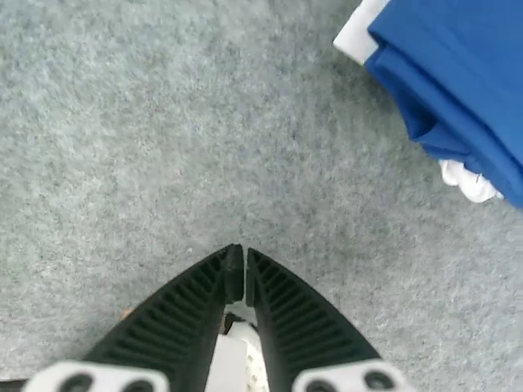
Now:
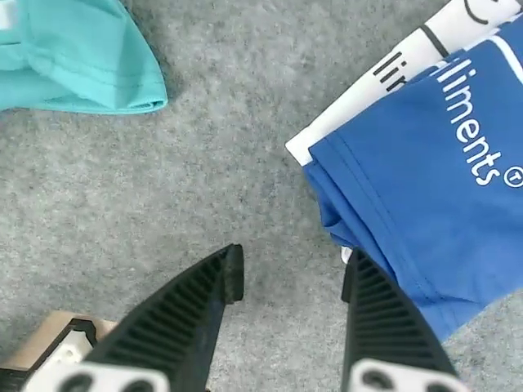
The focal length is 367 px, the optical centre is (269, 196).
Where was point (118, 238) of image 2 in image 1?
[163, 218]
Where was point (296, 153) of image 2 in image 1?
[351, 48]
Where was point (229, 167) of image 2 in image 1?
[267, 97]
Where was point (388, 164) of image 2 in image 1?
[494, 17]
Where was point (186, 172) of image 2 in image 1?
[218, 119]
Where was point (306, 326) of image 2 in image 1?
[412, 273]
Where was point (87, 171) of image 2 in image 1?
[107, 150]
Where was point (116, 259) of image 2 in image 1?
[169, 242]
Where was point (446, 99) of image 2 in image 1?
out of view
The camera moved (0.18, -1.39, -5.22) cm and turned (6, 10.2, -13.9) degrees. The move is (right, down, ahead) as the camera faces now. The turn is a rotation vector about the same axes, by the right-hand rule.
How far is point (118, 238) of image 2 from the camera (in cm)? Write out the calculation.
Match in image 1: (163, 218)
Lens distortion: small
Without the rotation = (163, 218) rotated by (-6, -10.2, 13.9) degrees = (80, 223)
Disparity in x = 80 - 118 = -38 px
Pixels from centre = 80 - 269 = -189 px
Depth = (focal length × move right - pixels from centre × move ahead) / disparity = (367 × 0.18 - (-189) × (-5.22)) / (-38) = (66.06 - 986.58) / (-38) = -920.52 / (-38) = 24.2 cm
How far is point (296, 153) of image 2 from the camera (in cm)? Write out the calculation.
Match in image 1: (351, 48)
Lens distortion: small
Without the rotation = (351, 48) rotated by (-6, -10.2, 13.9) degrees = (310, 109)
Disparity in y = 109 - 153 = -44 px
Pixels from centre = 109 - 196 = -87 px
Depth = (focal length × move down - pixels from centre × move ahead) / disparity = (367 × (-1.39) - (-87) × (-5.22)) / (-44) = (-510.13 - 454.14) / (-44) = -964.27 / (-44) = 21.9 cm
